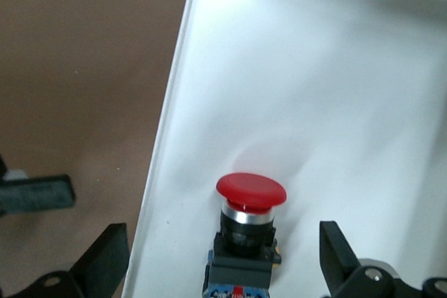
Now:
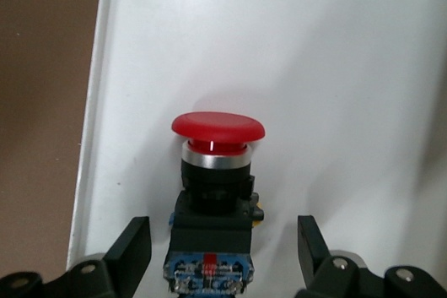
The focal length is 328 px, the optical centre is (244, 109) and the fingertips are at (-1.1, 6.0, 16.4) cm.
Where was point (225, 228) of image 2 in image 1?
[251, 268]
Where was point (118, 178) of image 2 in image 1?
[167, 218]
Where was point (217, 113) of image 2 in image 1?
[250, 175]
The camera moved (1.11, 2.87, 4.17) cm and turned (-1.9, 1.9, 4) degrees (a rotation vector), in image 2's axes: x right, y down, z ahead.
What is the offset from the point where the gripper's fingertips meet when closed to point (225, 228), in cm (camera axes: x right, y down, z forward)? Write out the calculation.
In image 1: (251, 268)
Lens distortion: small
With the camera's turn undone = (251, 268) rotated by (1.9, -1.9, -4) degrees = (251, 254)
Disparity in x = 251 - 225 = 26 px
Pixels from centre = 251 - 244 = 7 px
Depth = (focal length · move right - pixels from centre · move ahead) / disparity = (328 · 1.11 - 7 · 4.17) / 26 = (364.08 - 29.19) / 26 = 334.89 / 26 = 12.9 cm
Right of the camera = (x - centre x) · depth / focal length = (225 - 244) · 12.9 / 328 = -0.7 cm
Down from the camera = (y - centre y) · depth / focal length = (228 - 109) · 12.9 / 328 = 4.7 cm
From the fingertips = (right, down, depth) - fingertips = (-0.7, 4.7, 12.9) - (-1.1, 6.0, 16.4) = (0.4, -1.3, -3.5) cm
Would the fingertips close on that exact spot? maybe
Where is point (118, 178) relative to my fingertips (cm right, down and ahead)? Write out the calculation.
In image 1: (167, 218)
Lens distortion: small
With the camera's turn undone = (167, 218) rotated by (1.9, -1.9, -4) degrees = (164, 212)
Disparity in x = 164 - 118 = 46 px
Pixels from centre = 164 - 244 = -80 px
Depth = (focal length · move right - pixels from centre · move ahead) / disparity = (328 · 1.11 - (-80) · 4.17) / 46 = (364.08 - (-333.6)) / 46 = 697.68 / 46 = 15.2 cm
Right of the camera = (x - centre x) · depth / focal length = (118 - 244) · 15.2 / 328 = -5.8 cm
Down from the camera = (y - centre y) · depth / focal length = (178 - 109) · 15.2 / 328 = 3.2 cm
From the fingertips = (right, down, depth) - fingertips = (-5.8, 3.2, 15.2) - (-1.1, 6.0, 16.4) = (-4.7, -2.8, -1.2) cm
Would the fingertips close on that exact spot? no
